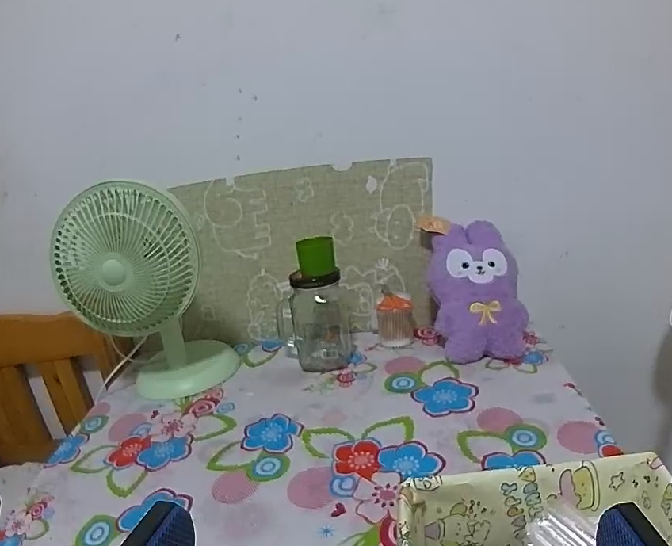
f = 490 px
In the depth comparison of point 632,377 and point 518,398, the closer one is point 518,398.
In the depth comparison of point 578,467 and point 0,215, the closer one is point 578,467.
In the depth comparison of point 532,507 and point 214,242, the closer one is point 532,507.
